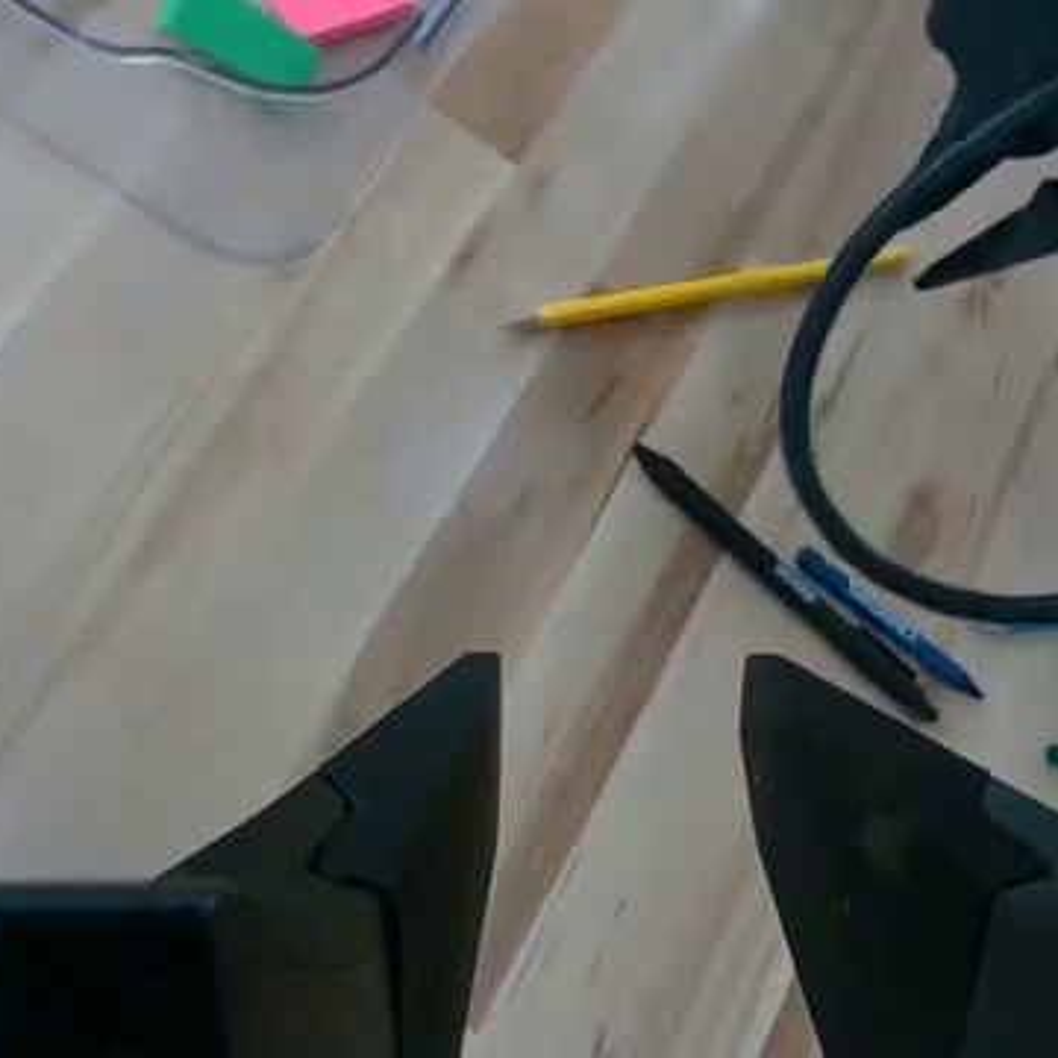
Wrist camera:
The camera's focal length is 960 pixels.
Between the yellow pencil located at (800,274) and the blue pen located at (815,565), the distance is 0.109 meters.
